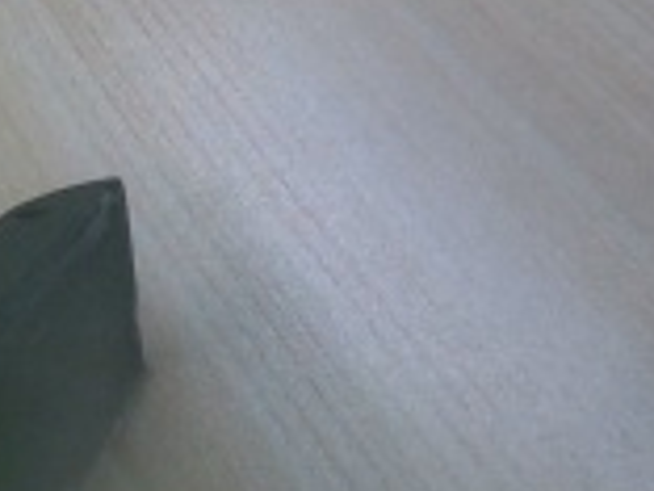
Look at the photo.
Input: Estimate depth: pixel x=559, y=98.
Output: 11.6 cm
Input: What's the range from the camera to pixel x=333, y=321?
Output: 10.7 cm
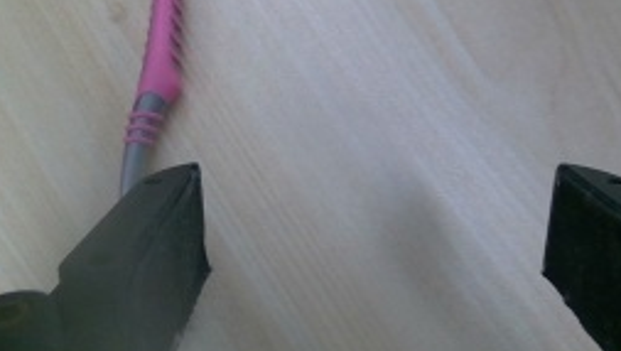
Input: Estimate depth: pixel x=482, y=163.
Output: 15.6 cm
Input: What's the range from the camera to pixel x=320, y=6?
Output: 15.9 cm
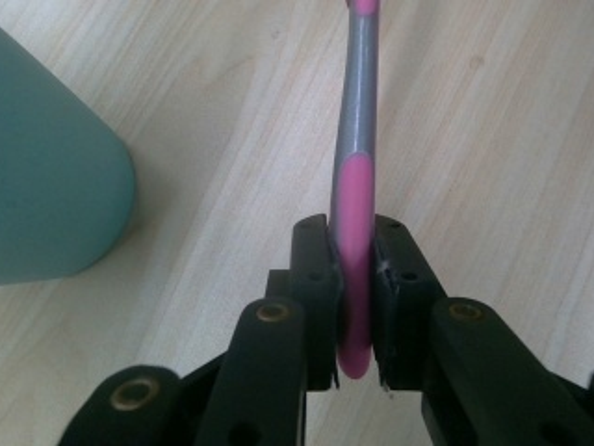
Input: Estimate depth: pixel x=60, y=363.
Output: 16.4 cm
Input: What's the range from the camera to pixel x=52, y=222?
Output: 12.4 cm
